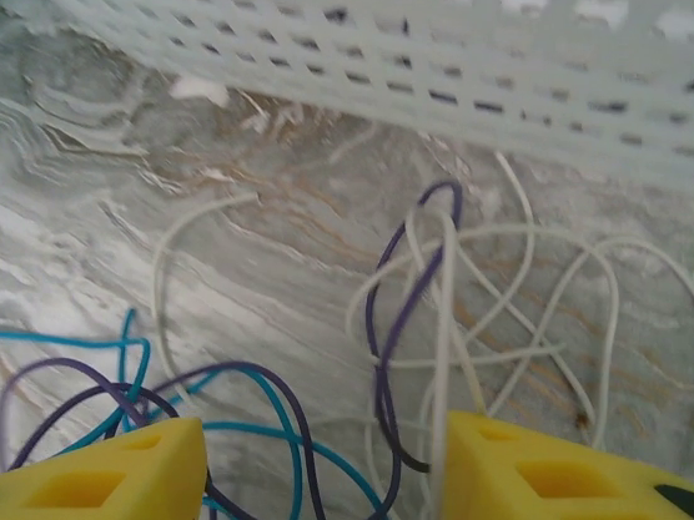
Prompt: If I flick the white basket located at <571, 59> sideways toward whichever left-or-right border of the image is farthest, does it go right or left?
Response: left

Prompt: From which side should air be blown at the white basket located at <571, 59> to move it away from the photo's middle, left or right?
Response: left

